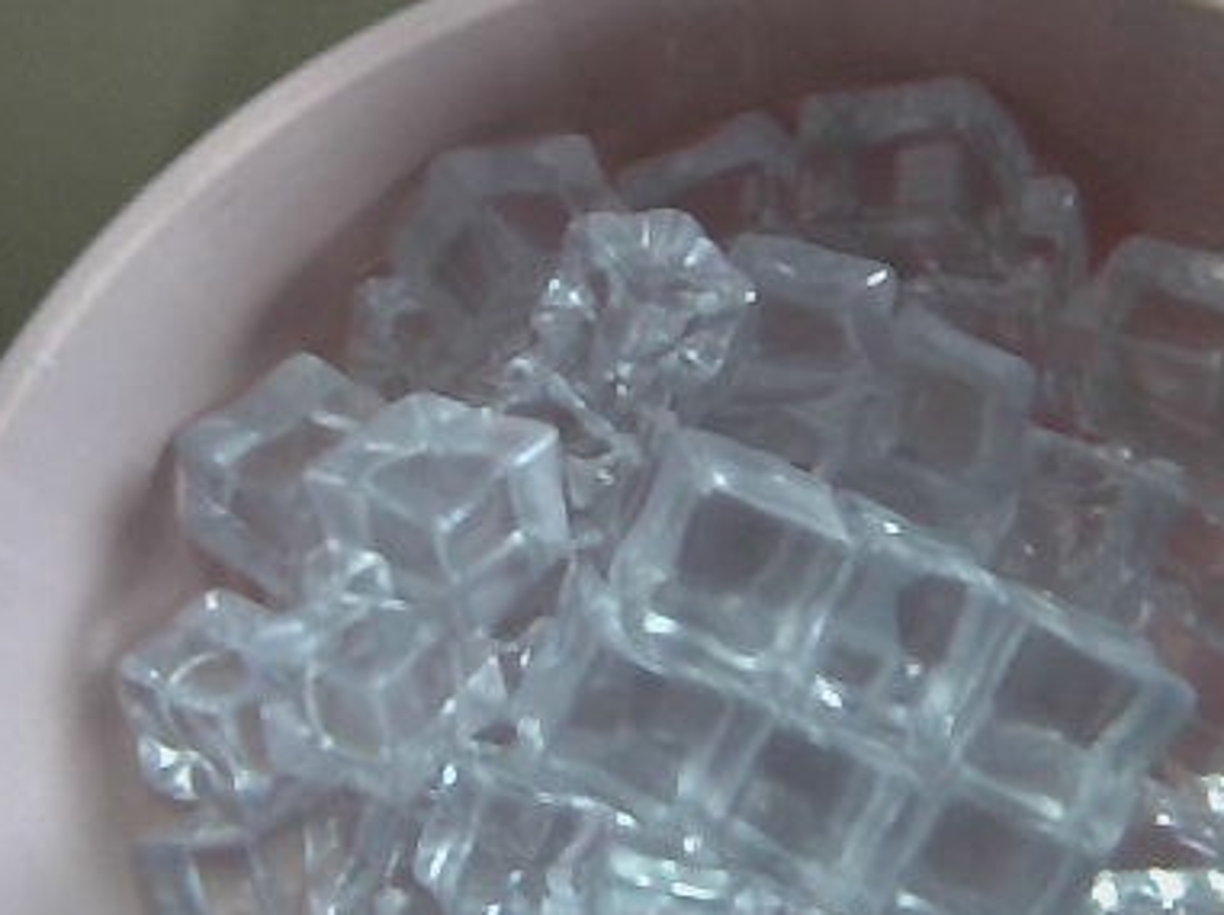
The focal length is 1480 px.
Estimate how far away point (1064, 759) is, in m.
0.189
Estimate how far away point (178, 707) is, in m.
0.193
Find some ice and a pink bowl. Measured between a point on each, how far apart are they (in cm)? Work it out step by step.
Ice: pixel (245, 454), depth ≈ 19.1 cm
Pink bowl: pixel (1215, 117), depth ≈ 16.7 cm
Difference in the image plane ≈ 12.2 cm
Depth difference = 19.1 − 16.7 = 2.4 cm
Straight-line distance = √(difference in the image plane² + depth difference²) = √(12.2² + 2.4²) = 12.4 cm
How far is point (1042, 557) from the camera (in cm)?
19.8
